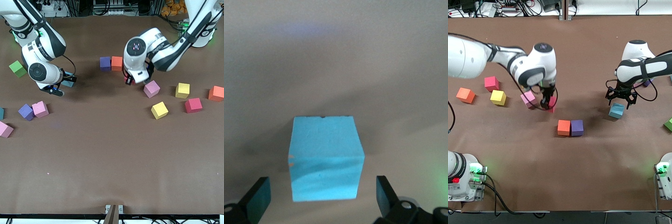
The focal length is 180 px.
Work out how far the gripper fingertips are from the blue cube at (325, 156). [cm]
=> 3.1 centimetres
